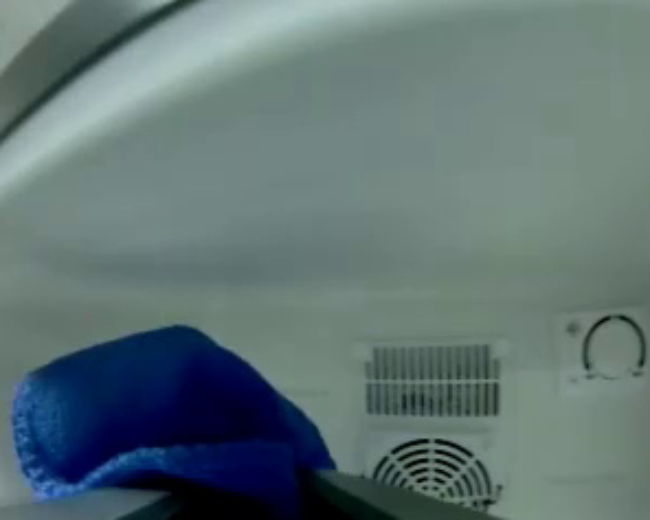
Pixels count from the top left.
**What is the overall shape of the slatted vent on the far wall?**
The slatted vent is rectangular.

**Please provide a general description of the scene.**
The view shows a pale, smooth interior that resembles the inside of an appliance, with a slatted vent, a circular grille and a round dial on the far wall. A piece of fabric is held by the gripper at the lower left. A curved edge crosses the upper left of the view.

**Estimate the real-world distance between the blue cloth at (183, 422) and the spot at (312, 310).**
approx. 0.163 metres

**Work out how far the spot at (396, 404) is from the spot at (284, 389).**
approx. 0.083 metres

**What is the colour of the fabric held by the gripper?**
The fabric is blue.

